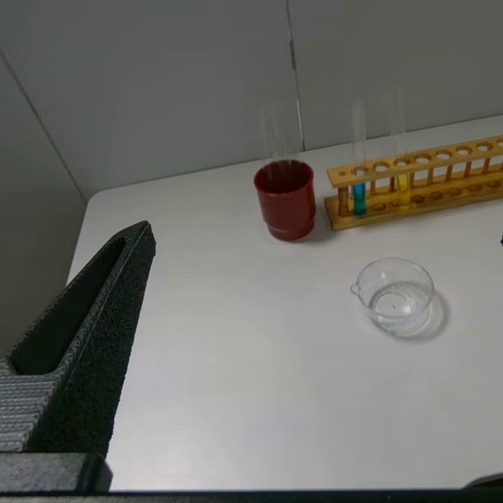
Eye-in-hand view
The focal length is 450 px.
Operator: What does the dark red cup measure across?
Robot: Probably around 0.072 metres.
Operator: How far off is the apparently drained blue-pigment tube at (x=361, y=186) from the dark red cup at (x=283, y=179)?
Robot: About 0.109 metres apart.
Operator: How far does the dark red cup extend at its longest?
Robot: Around 0.111 metres long.
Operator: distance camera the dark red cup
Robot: The dark red cup sits about 0.637 metres away.
